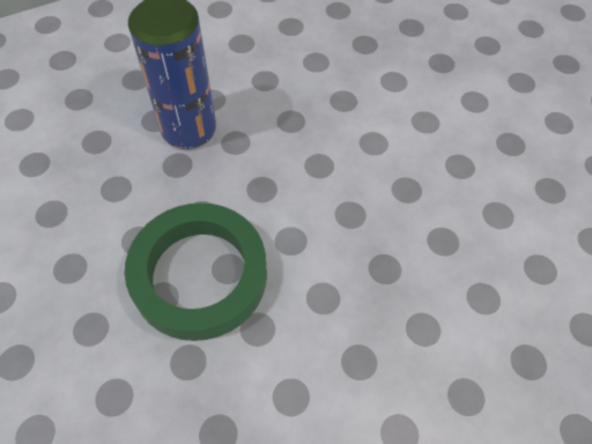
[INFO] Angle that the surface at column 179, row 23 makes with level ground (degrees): 1
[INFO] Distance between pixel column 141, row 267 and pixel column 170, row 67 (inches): 6.1
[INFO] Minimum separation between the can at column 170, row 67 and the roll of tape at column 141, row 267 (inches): 2.8
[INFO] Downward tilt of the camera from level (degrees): 60
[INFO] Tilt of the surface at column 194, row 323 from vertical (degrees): 90
